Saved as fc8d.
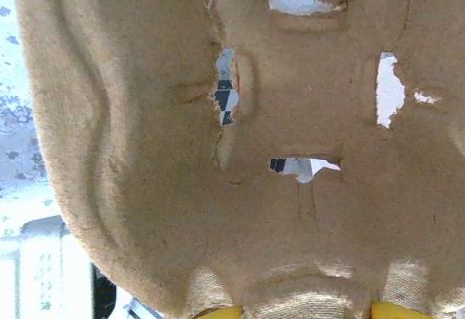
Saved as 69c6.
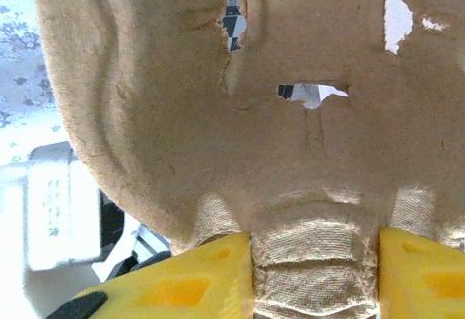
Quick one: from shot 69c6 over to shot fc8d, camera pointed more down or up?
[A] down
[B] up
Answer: B
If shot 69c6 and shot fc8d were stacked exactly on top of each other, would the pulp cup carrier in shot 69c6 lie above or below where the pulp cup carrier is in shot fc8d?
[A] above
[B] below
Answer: A
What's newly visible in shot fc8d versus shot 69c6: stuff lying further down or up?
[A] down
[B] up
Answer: B
